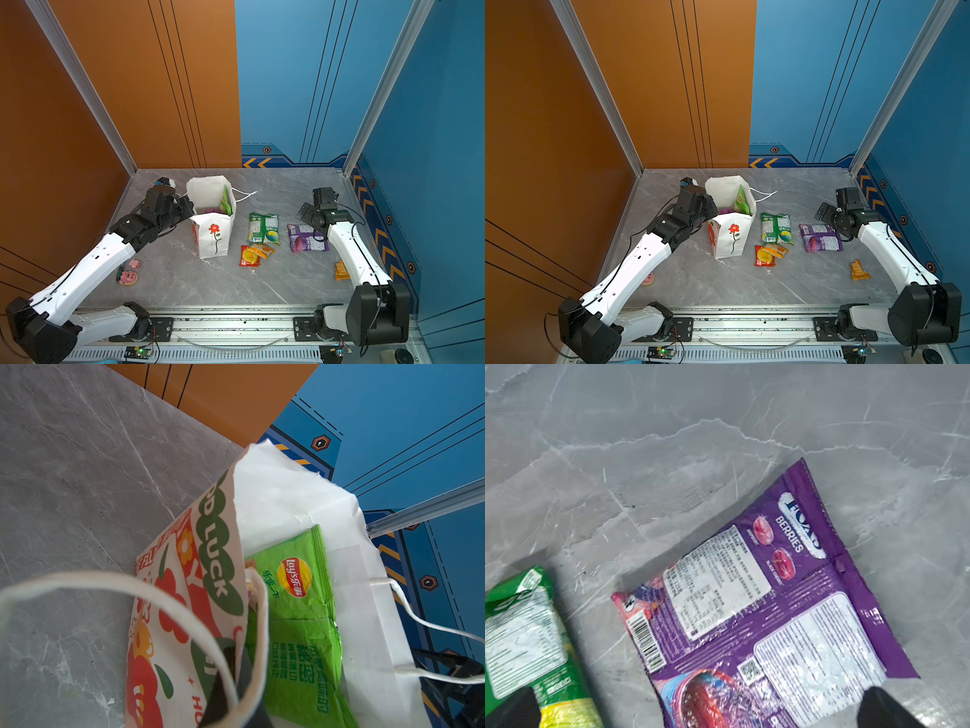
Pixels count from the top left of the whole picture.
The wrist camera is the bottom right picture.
Operator: Please estimate the fingertips' distance from the purple packet @ 761,623. Answer in metres. Tell me briefly.
Robot: From the fingertips, the distance to the purple packet @ 761,623 comes to 0.112 m.
